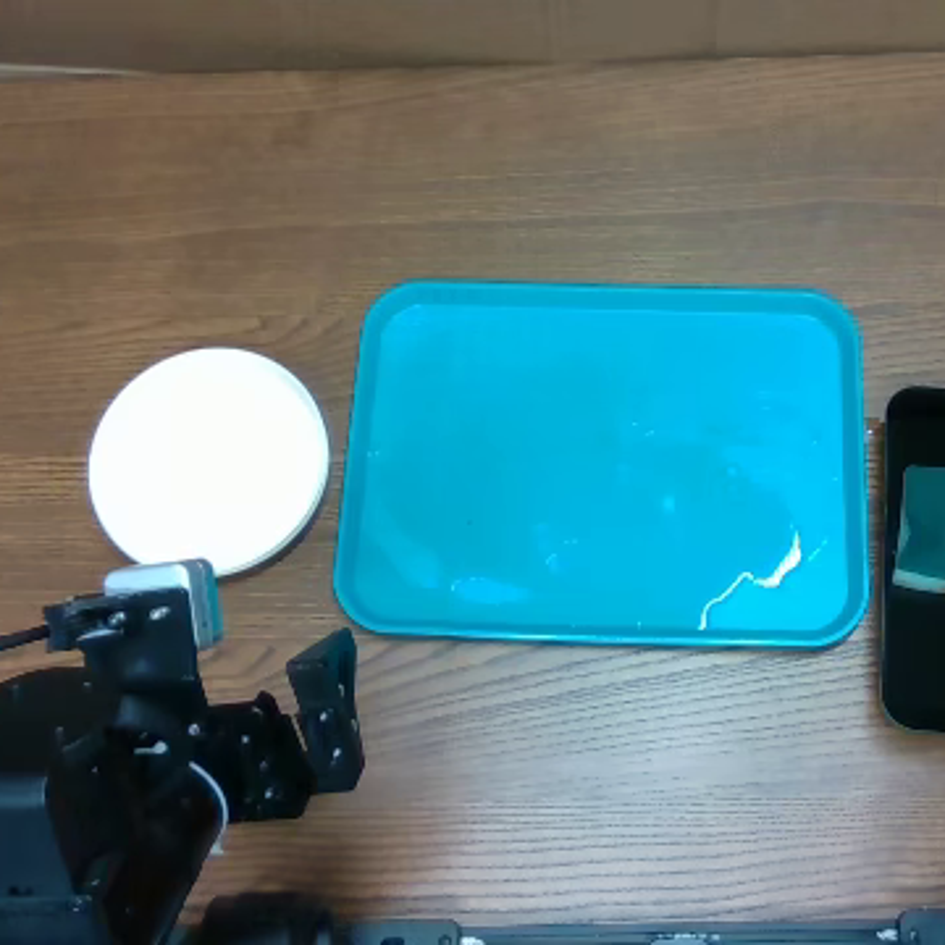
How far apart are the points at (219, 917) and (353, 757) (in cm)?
20.6
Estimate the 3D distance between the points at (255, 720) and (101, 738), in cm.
10.7
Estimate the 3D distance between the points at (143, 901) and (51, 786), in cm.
8.3
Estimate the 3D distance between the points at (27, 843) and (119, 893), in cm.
5.9
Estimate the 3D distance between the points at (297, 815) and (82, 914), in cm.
13.6
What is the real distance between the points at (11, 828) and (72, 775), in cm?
2.5
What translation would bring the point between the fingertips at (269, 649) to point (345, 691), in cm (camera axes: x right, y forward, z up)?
4.8, -3.7, -1.6
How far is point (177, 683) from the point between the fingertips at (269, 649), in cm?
8.3
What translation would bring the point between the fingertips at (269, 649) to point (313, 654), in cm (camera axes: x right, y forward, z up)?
4.2, -7.9, 0.9
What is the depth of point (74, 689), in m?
0.449
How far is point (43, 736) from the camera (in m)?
0.424
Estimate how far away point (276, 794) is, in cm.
55.4
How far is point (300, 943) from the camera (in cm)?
68.0
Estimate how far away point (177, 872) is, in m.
0.490
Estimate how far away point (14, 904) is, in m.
0.427
